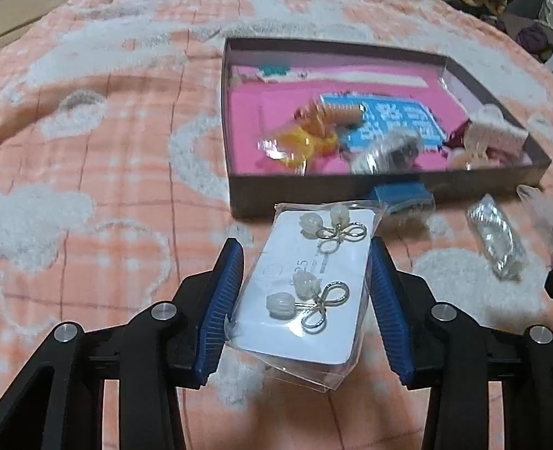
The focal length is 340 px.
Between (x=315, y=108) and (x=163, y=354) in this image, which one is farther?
(x=315, y=108)

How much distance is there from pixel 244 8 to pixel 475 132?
44.6 centimetres

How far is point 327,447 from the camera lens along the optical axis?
0.151 m

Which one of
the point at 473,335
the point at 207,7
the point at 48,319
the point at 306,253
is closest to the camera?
the point at 473,335

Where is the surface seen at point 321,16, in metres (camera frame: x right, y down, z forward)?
(0.077, -0.369, 0.519)

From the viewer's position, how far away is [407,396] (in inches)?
6.63

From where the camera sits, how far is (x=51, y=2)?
1.867ft

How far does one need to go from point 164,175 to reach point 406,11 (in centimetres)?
68.0

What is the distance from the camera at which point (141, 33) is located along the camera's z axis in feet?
1.320

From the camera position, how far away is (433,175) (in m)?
0.222

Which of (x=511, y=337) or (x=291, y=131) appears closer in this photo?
(x=511, y=337)

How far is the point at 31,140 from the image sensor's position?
0.258m

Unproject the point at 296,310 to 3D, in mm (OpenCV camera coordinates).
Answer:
(5, 25, 97)

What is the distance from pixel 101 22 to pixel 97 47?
113 millimetres

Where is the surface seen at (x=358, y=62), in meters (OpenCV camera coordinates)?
(0.102, -0.199, 0.377)

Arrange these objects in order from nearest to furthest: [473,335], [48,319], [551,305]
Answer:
[473,335] < [48,319] < [551,305]

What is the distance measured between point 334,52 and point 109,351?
39.3 centimetres

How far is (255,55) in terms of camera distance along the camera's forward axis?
1.163 ft

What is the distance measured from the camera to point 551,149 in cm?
31.6

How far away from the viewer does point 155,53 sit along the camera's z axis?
1.184 ft

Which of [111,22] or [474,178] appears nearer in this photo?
[474,178]

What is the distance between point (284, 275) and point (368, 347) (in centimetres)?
10.8

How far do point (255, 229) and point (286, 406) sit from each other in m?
0.114
